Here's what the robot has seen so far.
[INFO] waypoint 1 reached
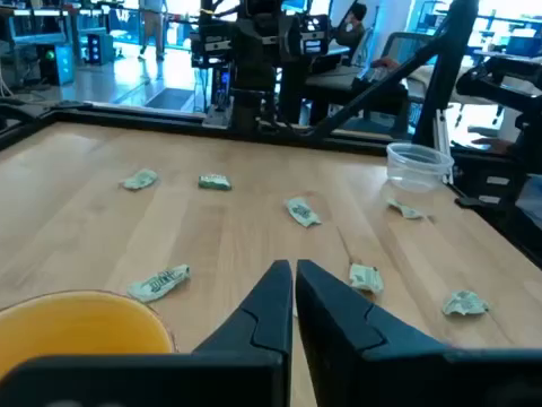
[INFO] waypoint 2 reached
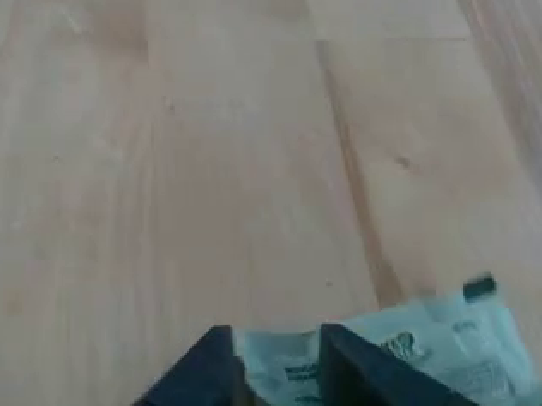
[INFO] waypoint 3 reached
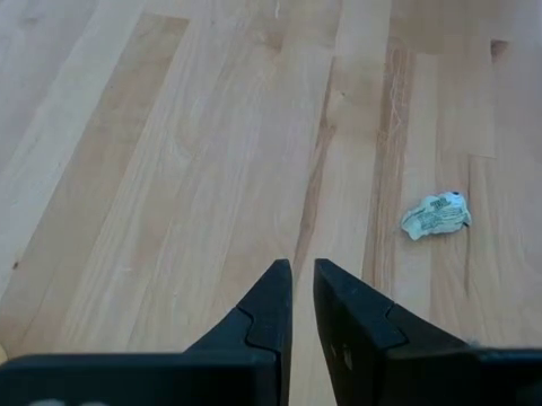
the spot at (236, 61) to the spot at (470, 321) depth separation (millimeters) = 89
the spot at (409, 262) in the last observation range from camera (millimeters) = 256
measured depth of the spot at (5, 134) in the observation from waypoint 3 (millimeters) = 293
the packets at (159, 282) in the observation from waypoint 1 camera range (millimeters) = 323
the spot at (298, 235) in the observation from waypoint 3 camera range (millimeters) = 262
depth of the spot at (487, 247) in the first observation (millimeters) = 467
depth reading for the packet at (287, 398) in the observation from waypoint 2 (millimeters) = 106
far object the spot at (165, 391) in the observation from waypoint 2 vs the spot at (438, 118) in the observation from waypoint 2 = spot at (438, 118) in the observation from waypoint 2
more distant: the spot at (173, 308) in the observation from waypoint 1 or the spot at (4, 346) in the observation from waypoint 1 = spot at (173, 308) in the observation from waypoint 1
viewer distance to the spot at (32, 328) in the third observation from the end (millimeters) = 145
